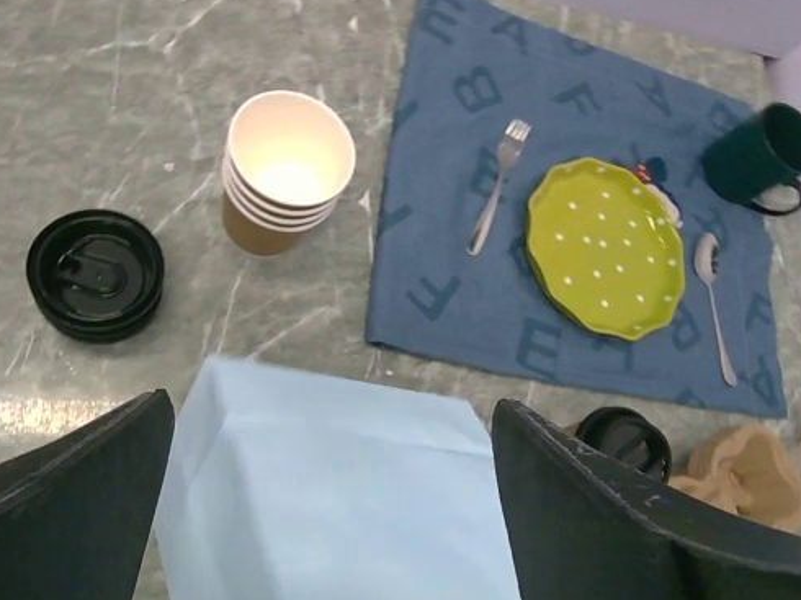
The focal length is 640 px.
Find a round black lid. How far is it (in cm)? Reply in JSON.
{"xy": [93, 262], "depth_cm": 45.7}
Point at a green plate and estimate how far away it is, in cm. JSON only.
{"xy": [607, 250], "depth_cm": 66.9}
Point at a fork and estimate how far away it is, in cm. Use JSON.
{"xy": [515, 133], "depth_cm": 66.9}
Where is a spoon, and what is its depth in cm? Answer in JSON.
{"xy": [708, 247], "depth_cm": 71.4}
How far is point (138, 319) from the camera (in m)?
0.457
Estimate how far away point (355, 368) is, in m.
0.552
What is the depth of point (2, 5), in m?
0.529
